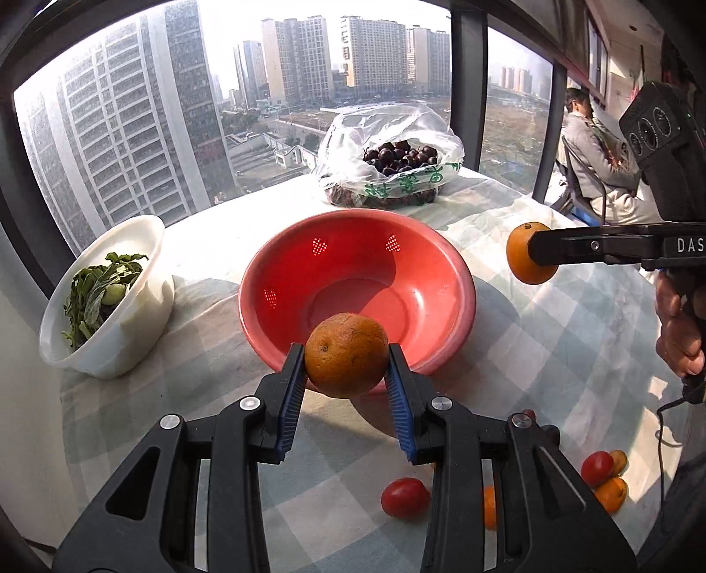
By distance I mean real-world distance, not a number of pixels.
distance between the spot at pixel (379, 269) and the spot at pixel (129, 225): 35.0 cm
the spot at pixel (120, 246) z-depth: 29.8 cm
real distance the spot at pixel (555, 330) to the red colander bowl at (358, 247): 24.0 cm
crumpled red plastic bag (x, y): No crumpled red plastic bag visible
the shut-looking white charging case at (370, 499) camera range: No shut-looking white charging case in this image
